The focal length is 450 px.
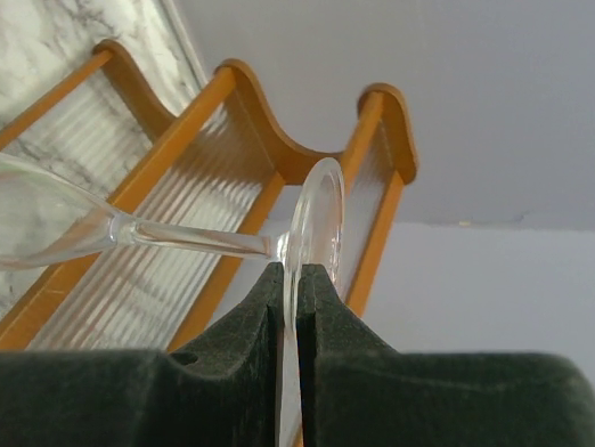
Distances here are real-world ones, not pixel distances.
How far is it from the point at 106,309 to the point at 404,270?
36.3cm

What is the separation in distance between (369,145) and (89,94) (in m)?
0.294

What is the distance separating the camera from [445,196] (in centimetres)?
59.9

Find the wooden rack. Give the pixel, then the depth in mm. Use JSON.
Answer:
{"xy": [247, 102], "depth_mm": 429}

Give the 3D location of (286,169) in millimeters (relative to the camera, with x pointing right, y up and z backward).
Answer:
(-11, 58, -480)

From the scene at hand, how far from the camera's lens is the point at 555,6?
1.329 ft

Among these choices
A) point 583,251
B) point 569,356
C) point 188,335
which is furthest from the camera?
point 583,251

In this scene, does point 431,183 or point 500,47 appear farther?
point 431,183

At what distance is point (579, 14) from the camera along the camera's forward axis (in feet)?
1.318

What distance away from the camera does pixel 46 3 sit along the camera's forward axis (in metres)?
0.420

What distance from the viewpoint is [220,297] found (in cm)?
40.8

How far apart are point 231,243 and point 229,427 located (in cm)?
11.6

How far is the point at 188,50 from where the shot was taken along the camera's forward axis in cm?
58.5

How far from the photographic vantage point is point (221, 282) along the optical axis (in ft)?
1.353

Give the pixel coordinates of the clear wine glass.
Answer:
[29, 225]

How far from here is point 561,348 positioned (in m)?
0.454

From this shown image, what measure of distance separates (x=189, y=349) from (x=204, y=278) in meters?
0.345

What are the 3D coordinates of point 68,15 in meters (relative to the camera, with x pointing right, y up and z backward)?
(-0.223, 0.203, -0.439)
